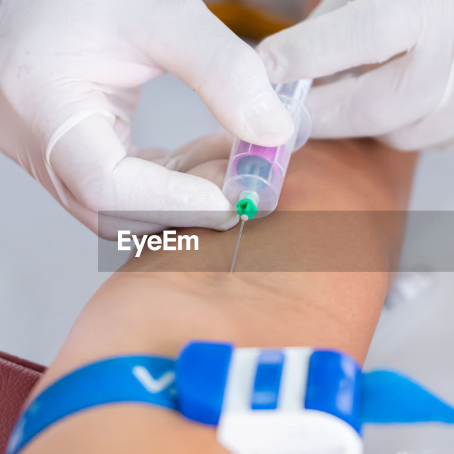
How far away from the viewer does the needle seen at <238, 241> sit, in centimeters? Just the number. 33.2
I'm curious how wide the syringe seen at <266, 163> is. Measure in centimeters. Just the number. 2.1
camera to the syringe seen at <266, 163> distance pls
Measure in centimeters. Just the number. 34.3
